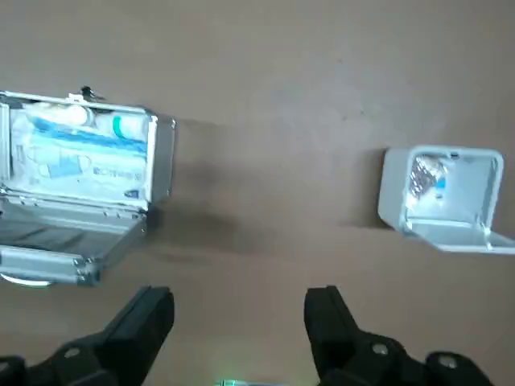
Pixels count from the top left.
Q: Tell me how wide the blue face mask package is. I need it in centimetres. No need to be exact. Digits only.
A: 12
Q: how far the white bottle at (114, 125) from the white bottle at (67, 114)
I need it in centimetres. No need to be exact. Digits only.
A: 8
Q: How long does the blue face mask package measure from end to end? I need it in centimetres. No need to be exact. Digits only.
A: 23
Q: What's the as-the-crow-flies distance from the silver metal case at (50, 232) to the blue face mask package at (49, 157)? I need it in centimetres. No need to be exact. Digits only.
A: 13
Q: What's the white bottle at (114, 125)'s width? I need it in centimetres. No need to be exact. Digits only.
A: 4
